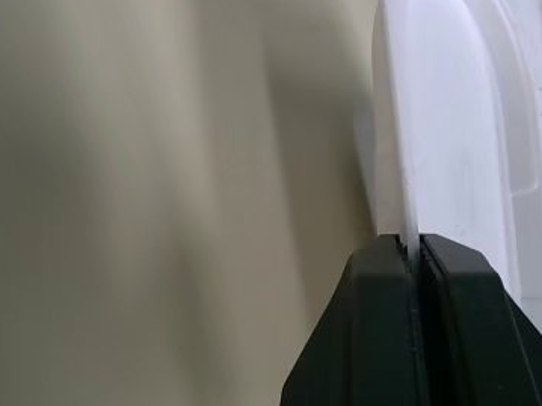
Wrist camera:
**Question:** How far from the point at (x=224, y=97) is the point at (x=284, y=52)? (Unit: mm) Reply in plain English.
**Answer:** Straight-line distance, the point at (x=284, y=52) to the point at (x=224, y=97): 45 mm.

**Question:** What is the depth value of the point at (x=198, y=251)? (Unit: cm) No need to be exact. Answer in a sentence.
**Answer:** From the viewpoint of this photo, the point at (x=198, y=251) is 17 cm away.

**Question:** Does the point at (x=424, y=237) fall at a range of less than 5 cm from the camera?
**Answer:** No.

